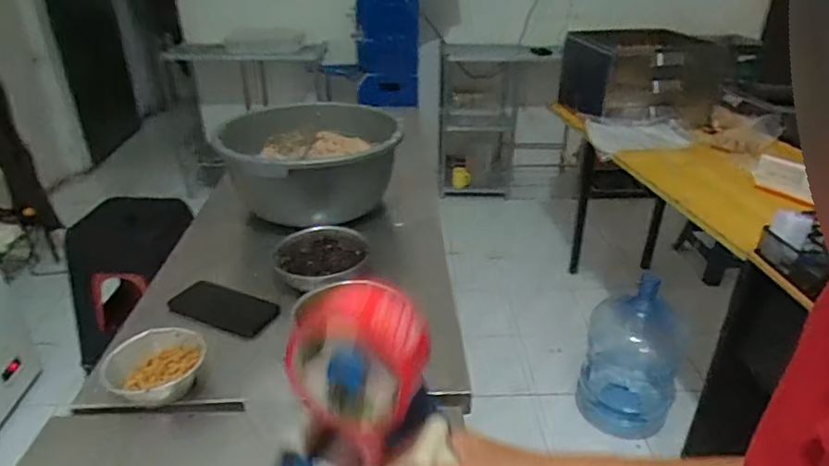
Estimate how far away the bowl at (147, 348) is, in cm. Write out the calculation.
Endpoints: (101, 364), (202, 364)
Real size ≈ 12.6 cm
Size in pixels = 202 − 101 = 101 px
Focal length ≈ 540 px
Depth = focal length × real size ÷ size in pixels = 540 × 12.6 ÷ 101 = 67.4 cm
